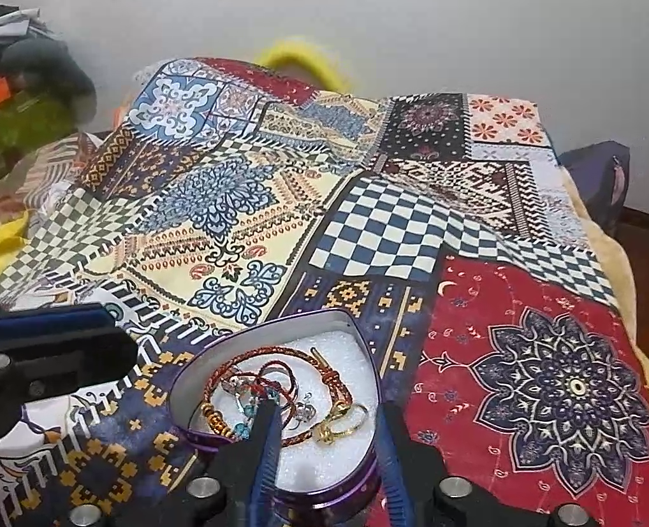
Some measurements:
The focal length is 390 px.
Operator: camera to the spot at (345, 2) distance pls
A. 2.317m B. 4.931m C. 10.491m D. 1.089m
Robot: D
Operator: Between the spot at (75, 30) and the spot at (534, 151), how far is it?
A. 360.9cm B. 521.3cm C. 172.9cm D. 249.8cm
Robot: C
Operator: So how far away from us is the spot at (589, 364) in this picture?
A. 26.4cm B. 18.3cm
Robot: B
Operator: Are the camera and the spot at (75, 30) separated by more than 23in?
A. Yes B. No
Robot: A
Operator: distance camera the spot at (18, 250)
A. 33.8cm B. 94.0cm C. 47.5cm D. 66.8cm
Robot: C
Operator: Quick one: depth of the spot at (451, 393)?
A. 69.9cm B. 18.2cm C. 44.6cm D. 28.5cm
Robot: B
